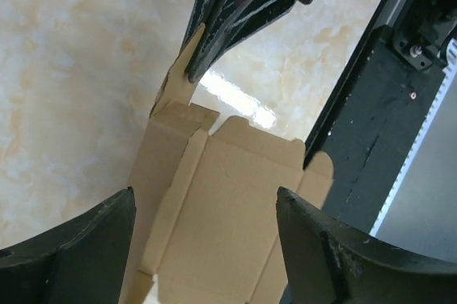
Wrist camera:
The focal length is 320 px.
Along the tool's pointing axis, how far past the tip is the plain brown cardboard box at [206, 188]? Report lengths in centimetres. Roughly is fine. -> 6 cm
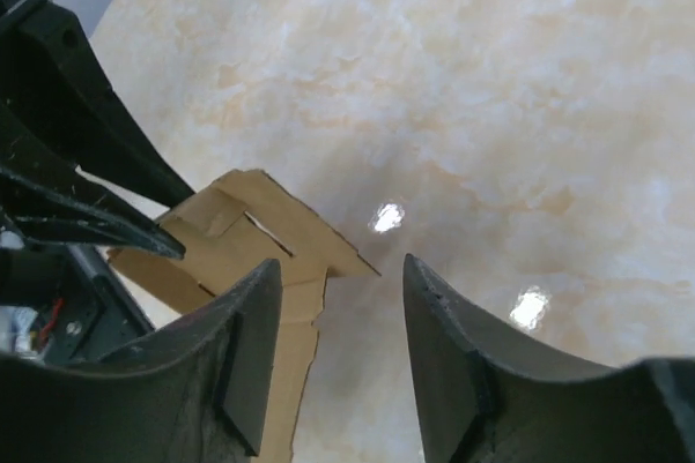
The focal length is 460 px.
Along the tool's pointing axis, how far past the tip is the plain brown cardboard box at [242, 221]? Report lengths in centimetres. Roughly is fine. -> 6 cm
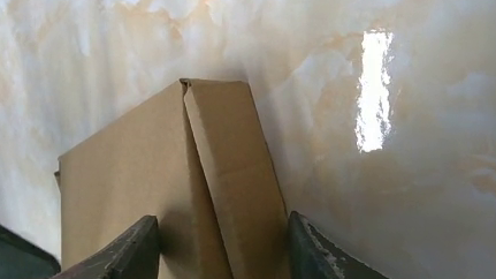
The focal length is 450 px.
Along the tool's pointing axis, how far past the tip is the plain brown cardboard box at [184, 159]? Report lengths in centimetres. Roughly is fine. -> 1 cm
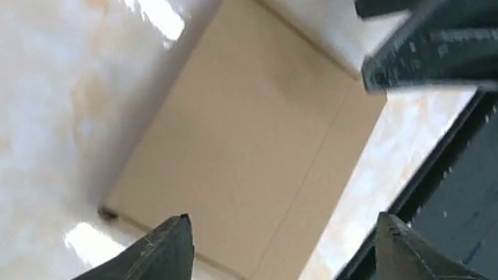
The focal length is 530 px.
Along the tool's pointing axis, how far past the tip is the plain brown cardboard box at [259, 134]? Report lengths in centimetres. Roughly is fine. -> 10 cm
